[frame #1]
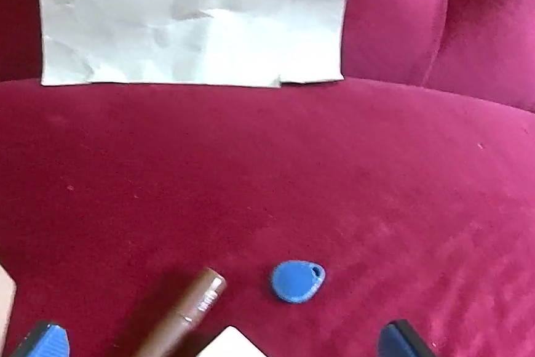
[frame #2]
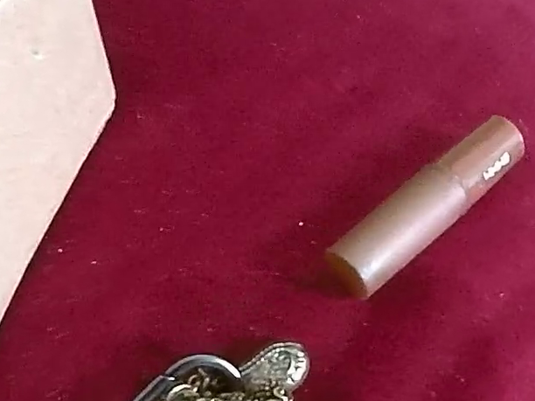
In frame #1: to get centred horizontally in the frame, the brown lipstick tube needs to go right.
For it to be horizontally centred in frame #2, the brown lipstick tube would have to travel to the left.
